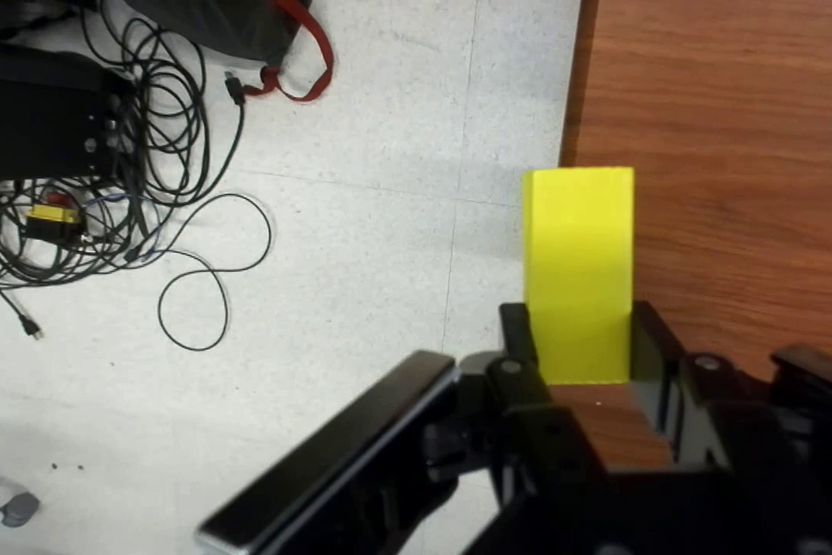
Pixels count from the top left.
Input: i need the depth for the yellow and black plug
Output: The camera is 1138mm from the yellow and black plug.
